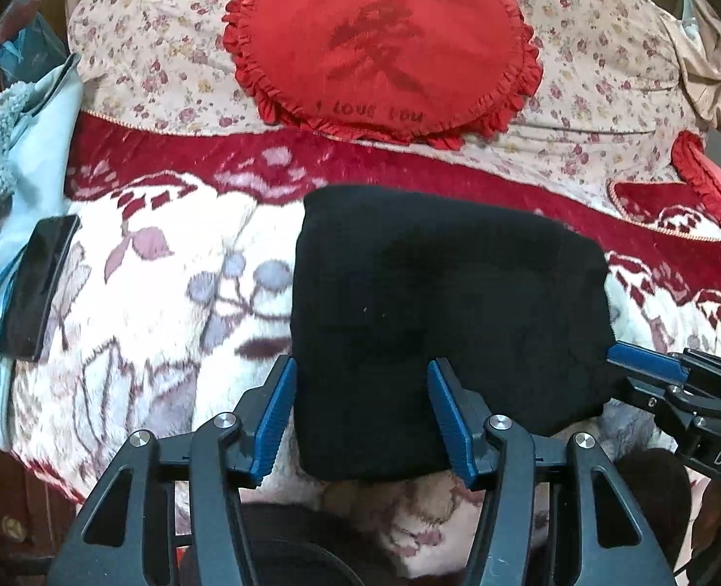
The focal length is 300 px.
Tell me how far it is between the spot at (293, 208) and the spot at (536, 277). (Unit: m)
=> About 0.177 m apart.
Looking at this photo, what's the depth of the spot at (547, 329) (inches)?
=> Maybe 5.7 in.
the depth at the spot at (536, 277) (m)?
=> Maybe 0.155 m.
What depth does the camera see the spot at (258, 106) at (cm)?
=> Around 35.7 cm.
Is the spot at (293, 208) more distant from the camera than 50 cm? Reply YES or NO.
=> NO
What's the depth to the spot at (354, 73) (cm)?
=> The depth is 28.3 cm.
